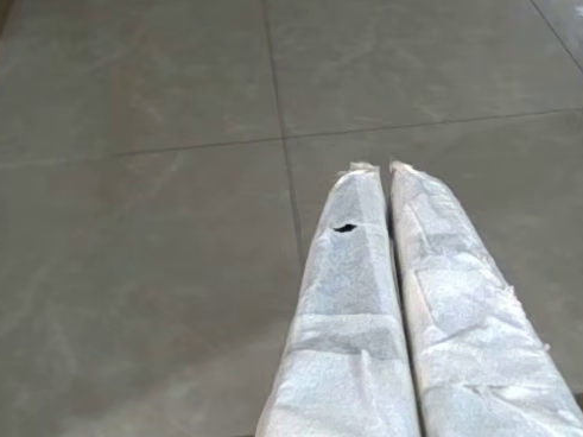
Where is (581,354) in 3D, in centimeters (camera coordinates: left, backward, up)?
(-38.0, -99.8, -17.9)

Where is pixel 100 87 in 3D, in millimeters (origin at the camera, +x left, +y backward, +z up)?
(382, -1556, 260)

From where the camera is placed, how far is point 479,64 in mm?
1557

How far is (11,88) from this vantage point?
156.1 cm

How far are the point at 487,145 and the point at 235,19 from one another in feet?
2.258

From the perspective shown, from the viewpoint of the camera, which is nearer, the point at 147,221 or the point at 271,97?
the point at 147,221

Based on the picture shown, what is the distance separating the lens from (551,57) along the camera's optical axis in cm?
156.7

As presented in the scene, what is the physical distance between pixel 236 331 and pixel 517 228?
46.4 centimetres

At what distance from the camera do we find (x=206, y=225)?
1225 millimetres

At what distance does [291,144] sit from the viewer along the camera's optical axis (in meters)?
1.382

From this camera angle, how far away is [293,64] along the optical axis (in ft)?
5.216

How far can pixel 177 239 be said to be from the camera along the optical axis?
120.4 centimetres

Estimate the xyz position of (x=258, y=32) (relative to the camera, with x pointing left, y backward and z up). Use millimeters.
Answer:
(73, -1702, 405)

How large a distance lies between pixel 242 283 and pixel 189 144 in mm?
370

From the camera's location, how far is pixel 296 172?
4.318ft

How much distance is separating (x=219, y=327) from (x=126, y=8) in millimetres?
1016

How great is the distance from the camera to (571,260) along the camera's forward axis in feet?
3.697

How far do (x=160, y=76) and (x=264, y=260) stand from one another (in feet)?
1.929

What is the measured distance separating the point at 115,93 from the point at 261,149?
35.9 cm
